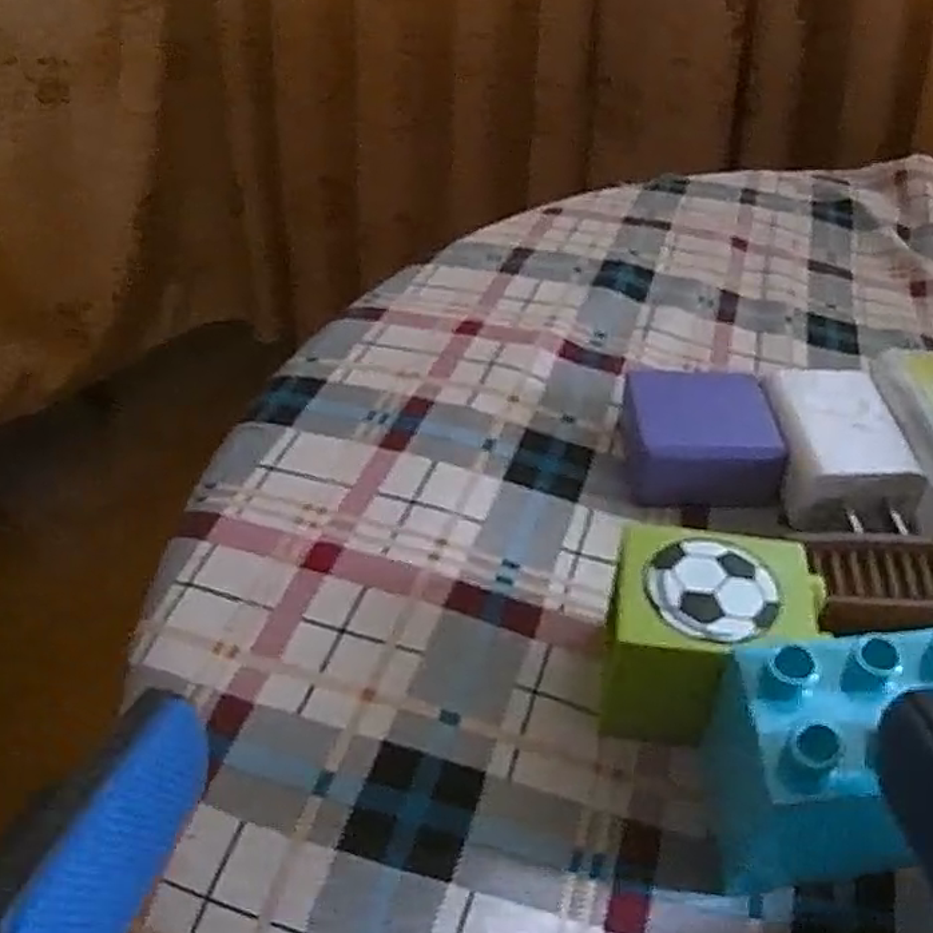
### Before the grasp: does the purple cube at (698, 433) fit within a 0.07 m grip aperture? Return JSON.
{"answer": true}

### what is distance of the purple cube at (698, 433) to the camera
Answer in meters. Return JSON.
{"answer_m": 0.209}

